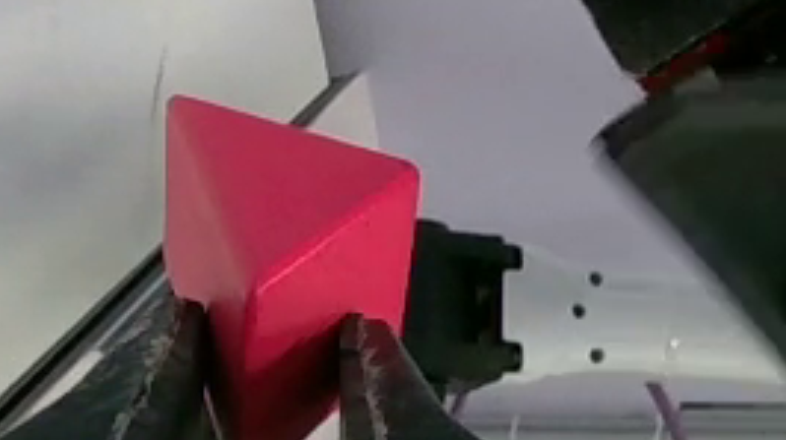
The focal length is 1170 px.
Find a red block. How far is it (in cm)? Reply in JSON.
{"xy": [288, 222], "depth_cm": 13.9}
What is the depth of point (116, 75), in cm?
53.4
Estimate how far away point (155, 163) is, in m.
0.562
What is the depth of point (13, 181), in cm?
45.6
